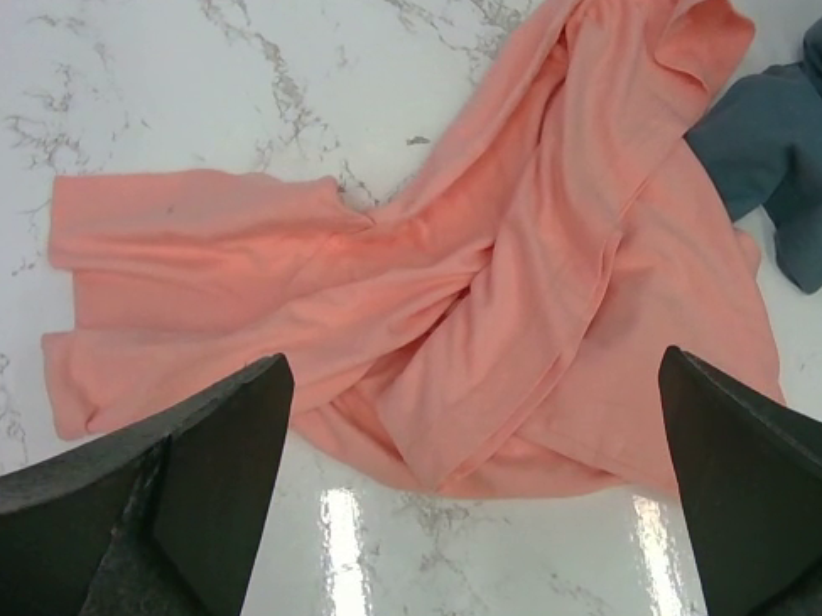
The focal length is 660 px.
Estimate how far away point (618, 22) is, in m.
0.448
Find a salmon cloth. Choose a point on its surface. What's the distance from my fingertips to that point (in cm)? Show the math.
Where the fingertips would meet: pixel (473, 372), depth ≈ 14.9 cm
Salmon cloth: pixel (476, 328), depth ≈ 36.4 cm
Ahead = object depth - fingertip depth = 36.4 - 14.9 = 21.5 cm
Right of the fingertips ≈ 0.0 cm
Down from the fingertips ≈ 0.3 cm
Straight-line distance = sqrt(ahead^2 + right^2 + down^2) = sqrt(21.5^2 + 0.0^2 + 0.3^2) = 21.5 cm
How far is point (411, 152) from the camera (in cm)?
43.4
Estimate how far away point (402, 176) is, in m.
0.428
